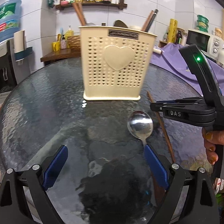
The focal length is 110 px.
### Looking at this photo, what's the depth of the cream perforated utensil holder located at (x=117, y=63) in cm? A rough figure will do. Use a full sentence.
The cream perforated utensil holder located at (x=117, y=63) has a depth from the camera of 18 centimetres.

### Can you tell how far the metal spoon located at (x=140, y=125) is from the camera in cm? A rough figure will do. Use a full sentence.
The estimated depth of the metal spoon located at (x=140, y=125) from the camera is 16 centimetres.

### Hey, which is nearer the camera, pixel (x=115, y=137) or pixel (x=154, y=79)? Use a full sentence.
Out of pixel (x=115, y=137) and pixel (x=154, y=79), closest to the camera is pixel (x=115, y=137).

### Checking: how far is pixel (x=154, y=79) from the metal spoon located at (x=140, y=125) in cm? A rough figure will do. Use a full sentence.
The Euclidean distance from pixel (x=154, y=79) to the metal spoon located at (x=140, y=125) measures 29 centimetres.

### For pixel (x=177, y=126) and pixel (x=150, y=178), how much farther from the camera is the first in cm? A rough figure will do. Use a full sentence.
Pixel (x=177, y=126) is more remote from the camera than pixel (x=150, y=178) by 8 centimetres.

